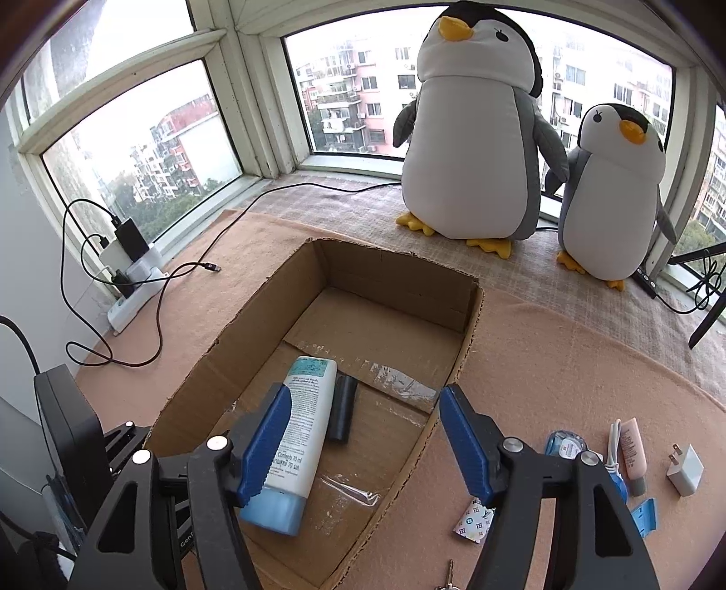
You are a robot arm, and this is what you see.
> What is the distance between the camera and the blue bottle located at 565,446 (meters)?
0.149
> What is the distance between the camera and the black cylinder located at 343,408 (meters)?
0.201
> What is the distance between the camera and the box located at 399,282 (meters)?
0.241
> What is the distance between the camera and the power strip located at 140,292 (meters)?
0.336
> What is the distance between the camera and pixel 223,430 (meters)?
0.209
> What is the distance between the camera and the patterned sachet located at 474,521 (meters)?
0.140
